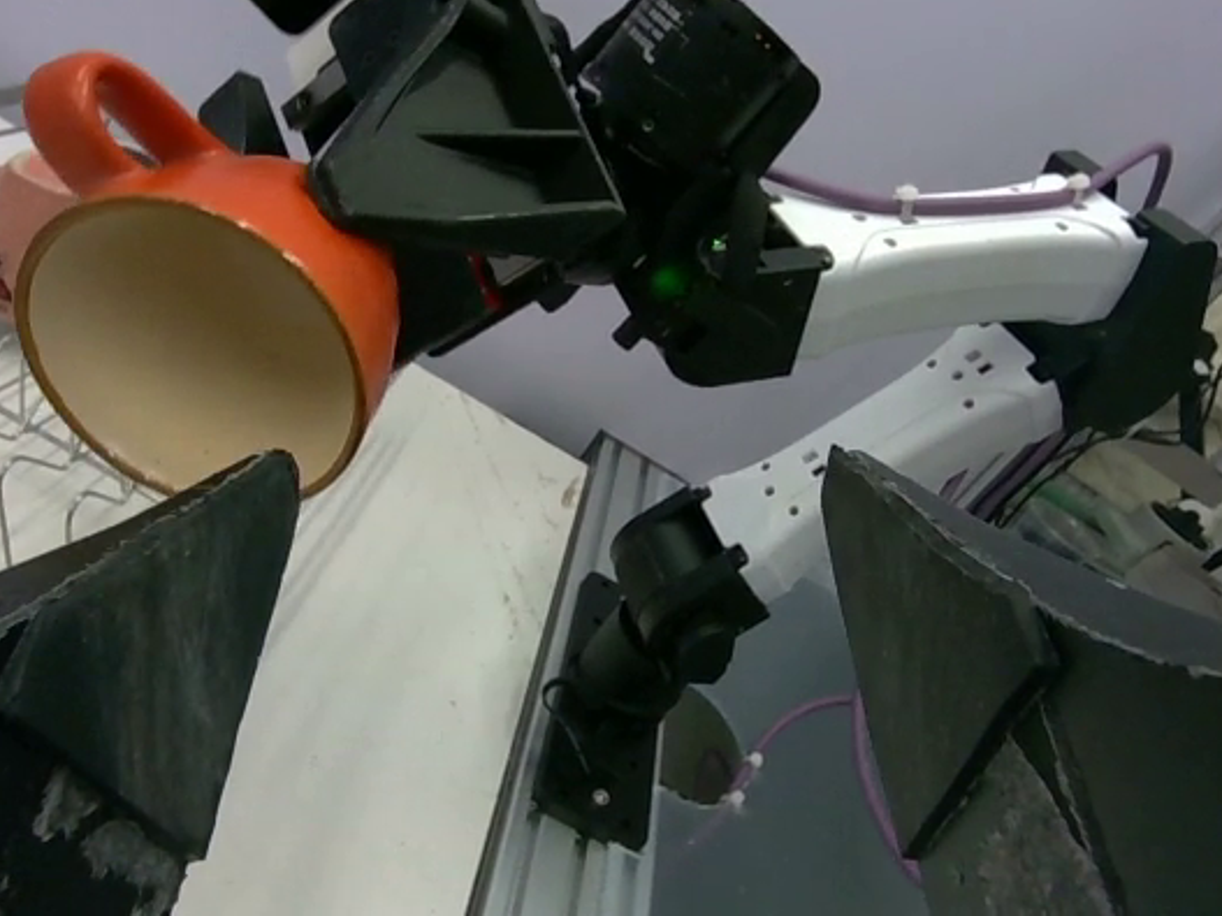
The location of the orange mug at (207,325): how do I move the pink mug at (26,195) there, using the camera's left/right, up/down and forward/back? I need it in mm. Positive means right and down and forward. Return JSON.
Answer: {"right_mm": 249, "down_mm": 87, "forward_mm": -336}
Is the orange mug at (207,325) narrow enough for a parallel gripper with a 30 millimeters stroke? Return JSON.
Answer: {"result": false}
